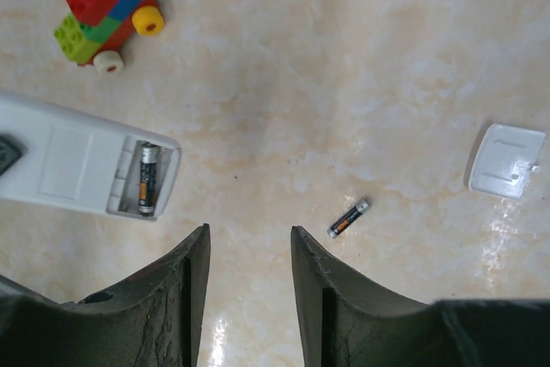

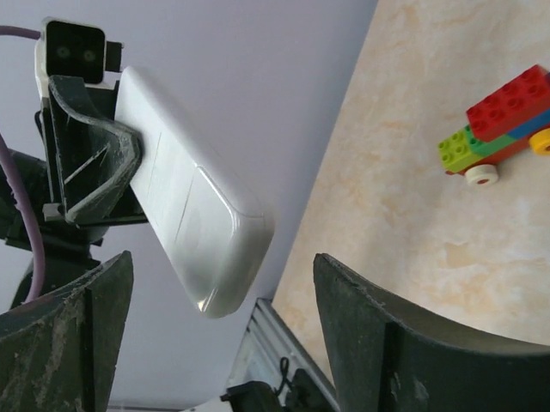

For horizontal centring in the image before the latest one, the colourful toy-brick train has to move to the right.
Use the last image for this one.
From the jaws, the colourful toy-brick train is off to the right as seen in the photo.
